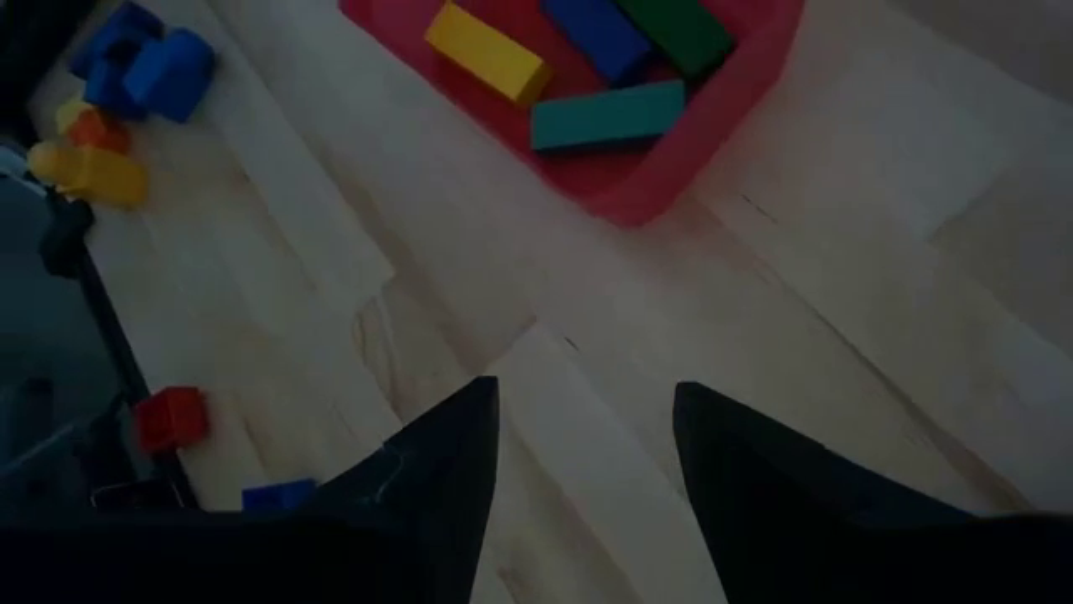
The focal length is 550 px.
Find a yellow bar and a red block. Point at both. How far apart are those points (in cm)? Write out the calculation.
Yellow bar: at (490, 56), depth ~ 27.9 cm
Red block: at (170, 413), depth ~ 32.3 cm
Offset in the image plane ~ 27.5 cm
Depth offset = 32.3 - 27.9 = 4.4 cm
Total distance = sqrt(offset in the image plane**2 + depth offset**2) = sqrt(27.5**2 + 4.4**2) = 27.8 cm
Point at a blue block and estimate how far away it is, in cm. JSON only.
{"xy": [597, 27], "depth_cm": 25.8}
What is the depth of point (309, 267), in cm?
32.9
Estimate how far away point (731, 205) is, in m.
0.24
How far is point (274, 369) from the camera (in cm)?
32.8
